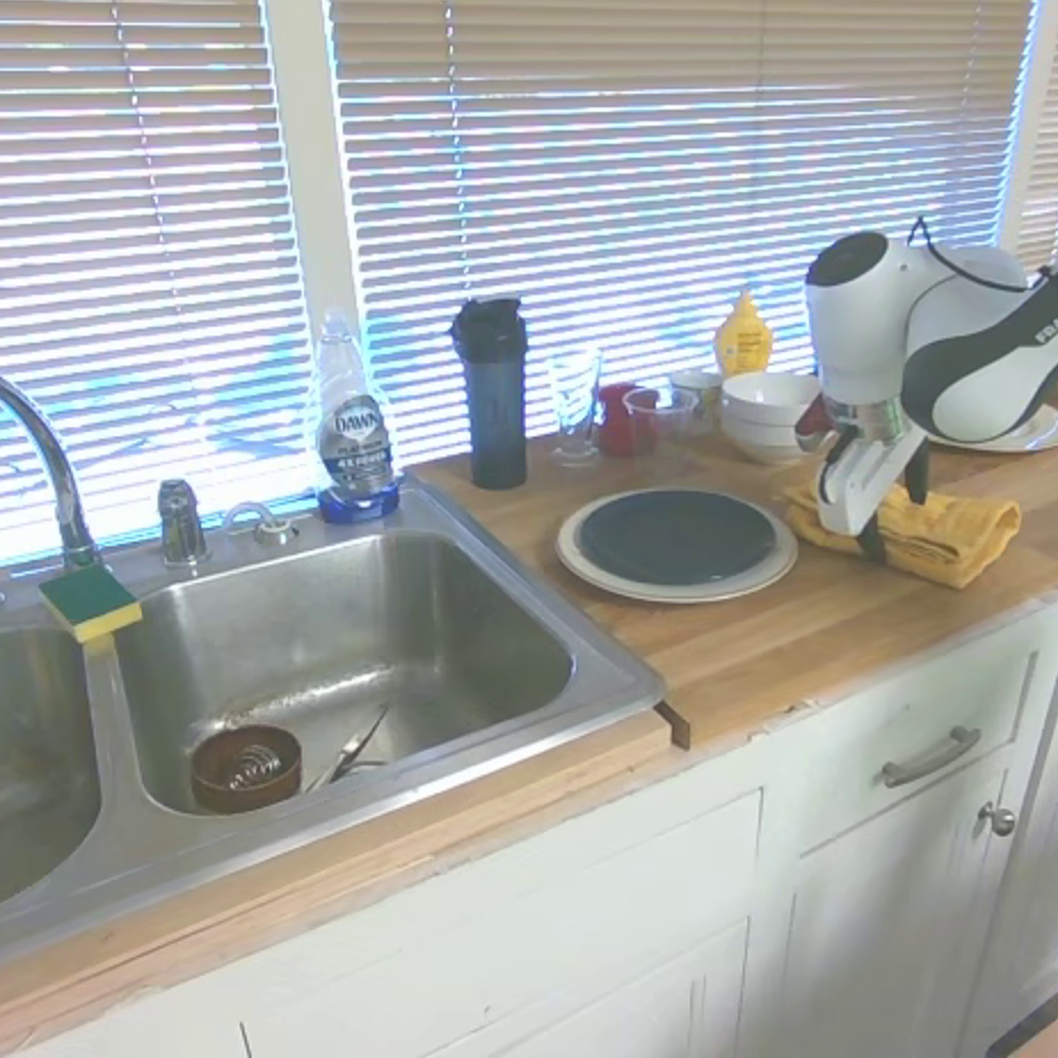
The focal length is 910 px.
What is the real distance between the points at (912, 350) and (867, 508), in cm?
19.1
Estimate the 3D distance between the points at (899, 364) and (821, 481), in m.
0.12
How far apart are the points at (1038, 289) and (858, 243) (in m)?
0.16
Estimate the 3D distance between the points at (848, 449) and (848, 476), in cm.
2.9
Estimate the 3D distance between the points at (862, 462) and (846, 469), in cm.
1.8
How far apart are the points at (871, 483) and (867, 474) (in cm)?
1.2
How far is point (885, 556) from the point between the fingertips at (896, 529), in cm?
4.8
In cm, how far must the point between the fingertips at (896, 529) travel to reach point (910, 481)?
5.3
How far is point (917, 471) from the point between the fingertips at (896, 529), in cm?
6.7
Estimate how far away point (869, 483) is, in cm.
85.6
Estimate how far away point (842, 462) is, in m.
0.84
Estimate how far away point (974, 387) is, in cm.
66.8
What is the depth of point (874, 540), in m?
0.92
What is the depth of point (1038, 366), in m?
0.65
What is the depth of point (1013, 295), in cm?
70.6
